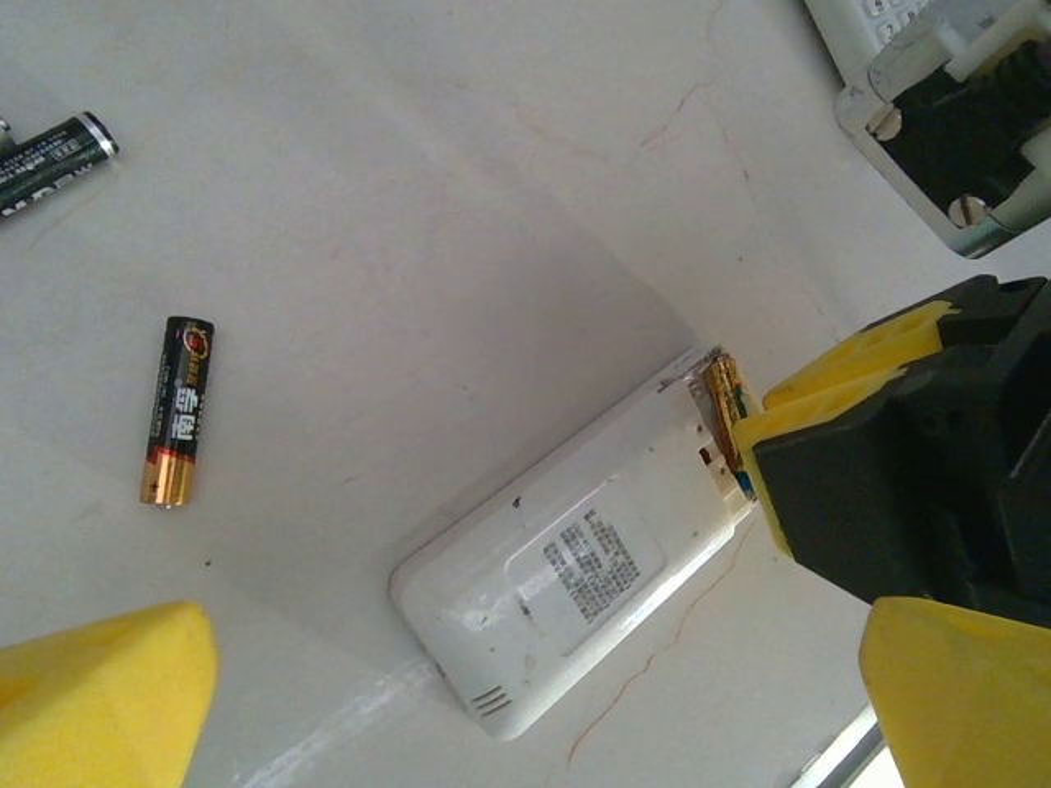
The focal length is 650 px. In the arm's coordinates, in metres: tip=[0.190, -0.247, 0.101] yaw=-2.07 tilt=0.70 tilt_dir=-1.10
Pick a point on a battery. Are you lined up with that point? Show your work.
Battery: pixel (188, 335)
Where the gripper would land if lowered straight down: (401, 560)
Offset right in the picture: about -0.052 m
Offset up in the picture: about 0.054 m
Picture right, in the arm's axes = (cos(yaw), sin(yaw)) = (cos(-2.07), sin(-2.07)) = (-0.479, -0.878)
Picture up, in the arm's axes = (-sin(yaw), cos(yaw)) = (0.878, -0.479)
Move = offset right * picture right + offset up * picture up = -0.052 * (-0.479, -0.878) + 0.054 * (0.878, -0.479) = (0.072, 0.020) m
New position = tip + move = (0.190, -0.247) + (0.072, 0.020) = (0.262, -0.227) m
Length of the move = sqrt(0.072^2 + 0.020^2) = 0.075 m
Lined up (within 0.02 m)? 0.075 >= 0.02, so no
